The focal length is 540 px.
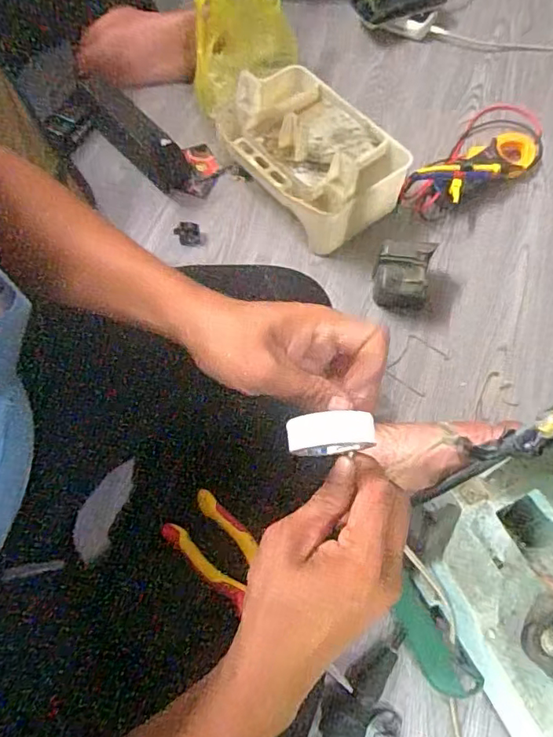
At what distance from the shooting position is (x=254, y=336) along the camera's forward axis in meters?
0.329

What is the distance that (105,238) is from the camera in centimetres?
38.1

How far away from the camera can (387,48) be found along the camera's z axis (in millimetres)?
897

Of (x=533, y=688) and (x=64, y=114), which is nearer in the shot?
(x=533, y=688)

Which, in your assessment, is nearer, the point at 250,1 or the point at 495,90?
the point at 250,1

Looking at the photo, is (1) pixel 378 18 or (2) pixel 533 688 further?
(1) pixel 378 18

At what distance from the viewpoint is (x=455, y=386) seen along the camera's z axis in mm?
640

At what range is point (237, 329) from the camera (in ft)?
1.097

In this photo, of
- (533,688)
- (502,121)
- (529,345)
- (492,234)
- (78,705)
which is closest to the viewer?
(78,705)

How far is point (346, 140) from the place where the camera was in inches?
28.29

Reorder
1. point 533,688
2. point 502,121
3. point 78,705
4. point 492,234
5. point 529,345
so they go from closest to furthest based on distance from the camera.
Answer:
1. point 78,705
2. point 533,688
3. point 529,345
4. point 492,234
5. point 502,121

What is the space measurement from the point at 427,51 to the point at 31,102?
2.085 feet

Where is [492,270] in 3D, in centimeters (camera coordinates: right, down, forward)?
(28.7, -13.0, 71.5)

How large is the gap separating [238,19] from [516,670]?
0.855 meters

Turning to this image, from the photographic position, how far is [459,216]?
74.5 cm

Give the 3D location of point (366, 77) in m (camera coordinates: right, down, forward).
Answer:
(0.147, -0.475, 0.875)

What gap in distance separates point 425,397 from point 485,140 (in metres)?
0.418

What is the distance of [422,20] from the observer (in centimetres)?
89.4

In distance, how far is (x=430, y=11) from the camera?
90.0 cm

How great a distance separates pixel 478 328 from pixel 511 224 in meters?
0.182

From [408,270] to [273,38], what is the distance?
43.1 cm

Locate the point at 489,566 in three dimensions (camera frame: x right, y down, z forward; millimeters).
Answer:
(186, 173, 468)

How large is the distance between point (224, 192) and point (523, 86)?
0.523 meters
